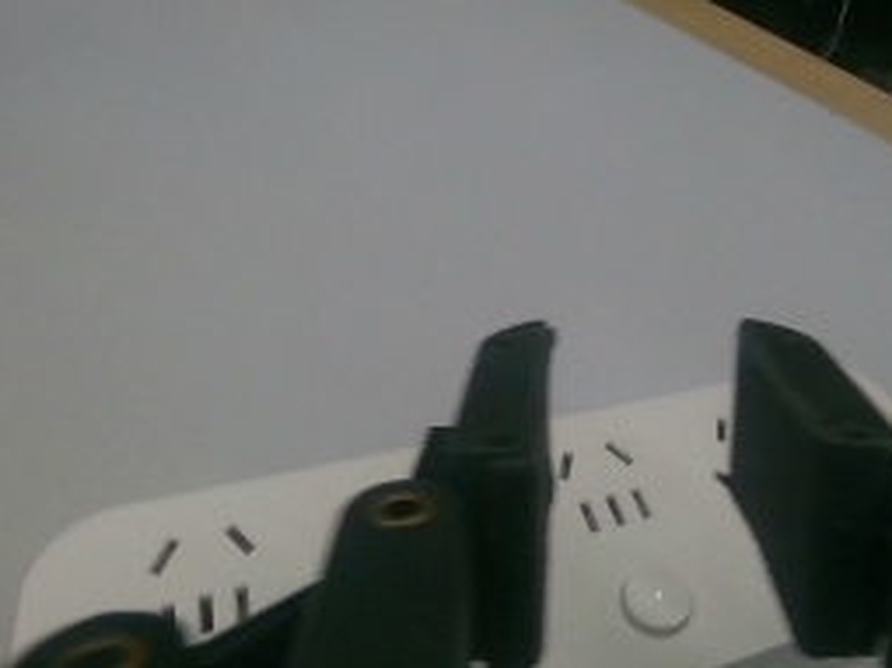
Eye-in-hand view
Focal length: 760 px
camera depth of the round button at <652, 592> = 6 in.
